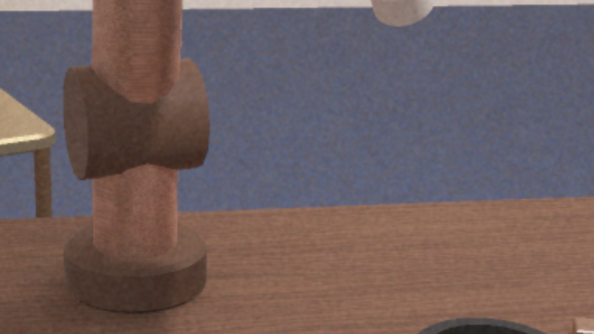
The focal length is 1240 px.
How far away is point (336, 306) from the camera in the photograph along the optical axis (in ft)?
3.001

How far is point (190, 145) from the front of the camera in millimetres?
876

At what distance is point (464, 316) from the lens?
2.979 feet

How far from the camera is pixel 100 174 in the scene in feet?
2.852

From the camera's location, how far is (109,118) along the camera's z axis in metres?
0.847

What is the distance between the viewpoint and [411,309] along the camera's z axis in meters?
0.914
